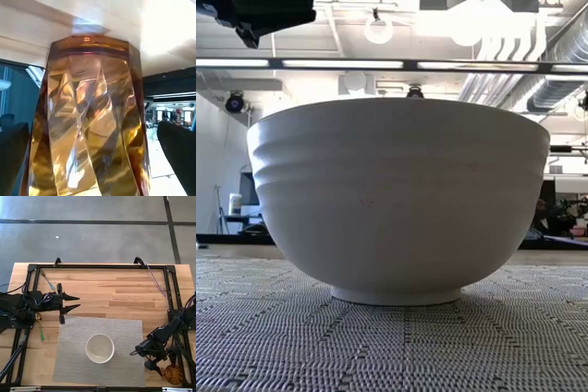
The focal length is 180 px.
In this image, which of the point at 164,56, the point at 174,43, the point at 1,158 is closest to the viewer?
the point at 1,158

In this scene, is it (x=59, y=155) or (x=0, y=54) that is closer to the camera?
(x=59, y=155)

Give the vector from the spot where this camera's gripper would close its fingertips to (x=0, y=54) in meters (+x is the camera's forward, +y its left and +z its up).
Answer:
(0.008, 0.068, 0.050)

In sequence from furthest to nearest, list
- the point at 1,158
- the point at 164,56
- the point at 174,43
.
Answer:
the point at 164,56 > the point at 174,43 > the point at 1,158

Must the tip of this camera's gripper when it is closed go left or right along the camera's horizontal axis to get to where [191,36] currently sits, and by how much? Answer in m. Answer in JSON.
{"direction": "right", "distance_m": 0.045}

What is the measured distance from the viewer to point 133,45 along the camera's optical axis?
3.90 inches

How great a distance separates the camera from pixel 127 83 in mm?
91

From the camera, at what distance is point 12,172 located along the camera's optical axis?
81 millimetres

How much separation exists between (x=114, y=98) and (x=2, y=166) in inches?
2.35

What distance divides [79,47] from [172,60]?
6.7cm

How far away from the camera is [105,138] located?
84 mm

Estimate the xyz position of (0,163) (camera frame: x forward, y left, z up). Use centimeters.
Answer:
(7.0, 4.1, -2.8)

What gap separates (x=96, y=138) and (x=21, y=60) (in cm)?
8.8

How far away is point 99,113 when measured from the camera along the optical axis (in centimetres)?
8.5

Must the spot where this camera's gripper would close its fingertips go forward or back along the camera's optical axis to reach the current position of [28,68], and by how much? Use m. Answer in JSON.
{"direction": "forward", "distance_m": 0.038}

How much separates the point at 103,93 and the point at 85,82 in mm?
10

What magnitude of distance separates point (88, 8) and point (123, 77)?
0.037 metres

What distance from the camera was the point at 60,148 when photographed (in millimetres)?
82

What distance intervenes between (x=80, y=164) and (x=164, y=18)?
0.236ft

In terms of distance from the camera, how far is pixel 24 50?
11.0 centimetres

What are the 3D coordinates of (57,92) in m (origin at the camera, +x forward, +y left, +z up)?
(0.085, 0.020, 0.003)

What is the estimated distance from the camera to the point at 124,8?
0.066m

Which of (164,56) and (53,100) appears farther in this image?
(164,56)

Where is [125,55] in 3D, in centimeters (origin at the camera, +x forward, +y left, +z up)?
(9.2, -1.4, 2.2)

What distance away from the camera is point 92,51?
0.087m

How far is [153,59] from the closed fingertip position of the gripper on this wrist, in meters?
0.059

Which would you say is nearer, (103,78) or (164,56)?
(103,78)
